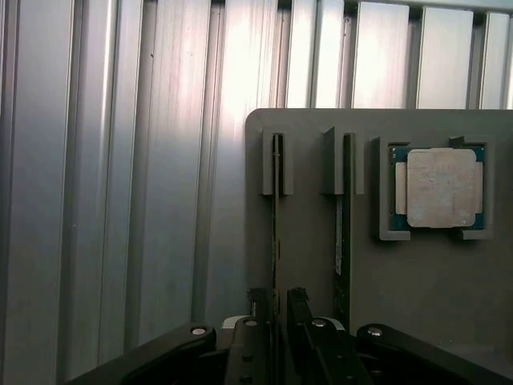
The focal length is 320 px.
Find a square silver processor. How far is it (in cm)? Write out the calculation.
Pixel: (444, 176)
Edges: (443, 148), (443, 227)
Size in the image = 227 - 148 = 79 px
Physical size ≈ 4.3 cm
Depth = focal length * physical size / size in the image = 320 * 4.3 / 79 = 17.4 cm
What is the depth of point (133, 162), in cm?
18.7
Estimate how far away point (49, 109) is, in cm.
18.4
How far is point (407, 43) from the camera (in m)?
0.191
